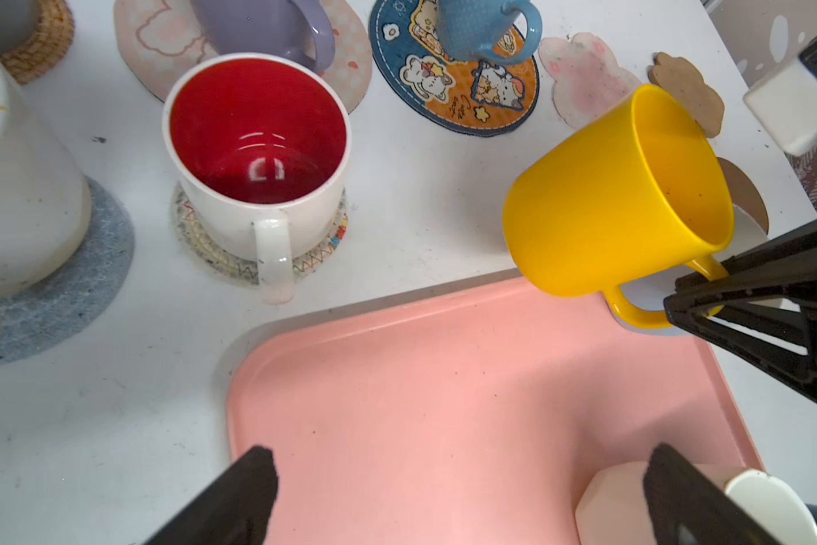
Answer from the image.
To aim at the yellow cup seen at <619, 209>, where should the TCP go, across and up or down?
Answer: Right 73 mm / up 21 mm.
The blue cartoon coaster seen at <477, 98> — how much sideways and how much up or down to line up?
Answer: Right 19 mm / up 33 mm.
sideways offset the pink tray seen at <443, 415> vs gripper
Answer: Left 10 mm.
From where this photo was taken, how far away is the blue cartoon coaster seen at <477, 98>?
Answer: Approximately 375 mm.
What depth would a depth sensor at the camera report for the yellow cup seen at <619, 209>?
Answer: Approximately 175 mm.
Along the approach vector, what's the offset from the TCP to the pink tray seen at <443, 415>?
Answer: Approximately 118 mm.
